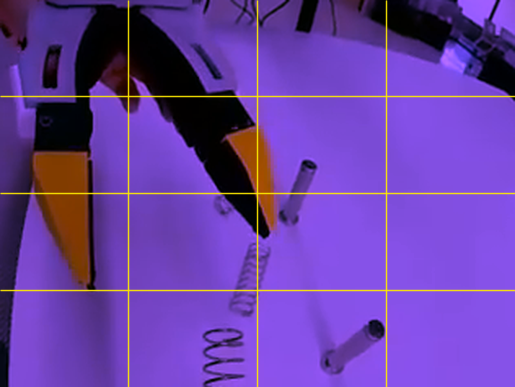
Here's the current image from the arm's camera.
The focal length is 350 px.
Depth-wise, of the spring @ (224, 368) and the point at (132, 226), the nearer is the spring @ (224, 368).
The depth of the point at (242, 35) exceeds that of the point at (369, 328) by sixteen inches.
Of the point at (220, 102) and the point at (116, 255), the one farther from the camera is the point at (116, 255).
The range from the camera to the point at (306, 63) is twenty-one inches.
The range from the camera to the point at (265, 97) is sixteen inches.
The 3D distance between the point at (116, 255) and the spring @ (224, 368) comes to four inches.
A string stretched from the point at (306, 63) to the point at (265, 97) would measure six inches.
